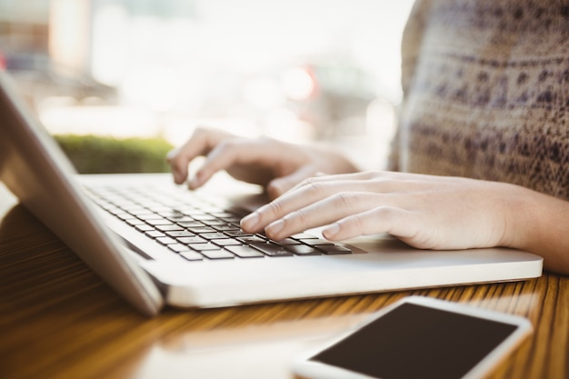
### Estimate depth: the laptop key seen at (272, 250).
0.591 metres

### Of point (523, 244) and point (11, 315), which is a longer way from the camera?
point (523, 244)

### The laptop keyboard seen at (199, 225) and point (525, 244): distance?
0.231 metres

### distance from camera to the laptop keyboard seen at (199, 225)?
0.670 metres

